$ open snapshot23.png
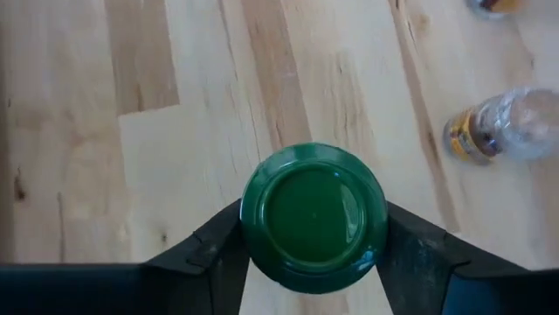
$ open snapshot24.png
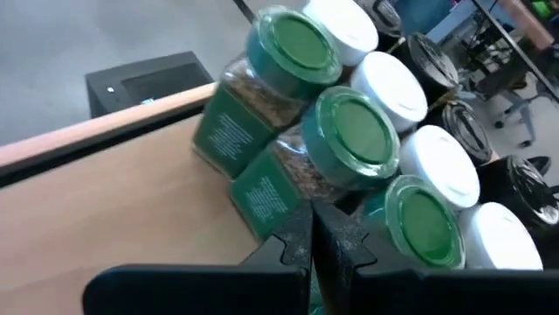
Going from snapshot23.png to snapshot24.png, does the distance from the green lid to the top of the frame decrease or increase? decrease
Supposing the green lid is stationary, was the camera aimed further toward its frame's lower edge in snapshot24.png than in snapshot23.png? yes
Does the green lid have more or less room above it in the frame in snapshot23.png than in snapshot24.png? more
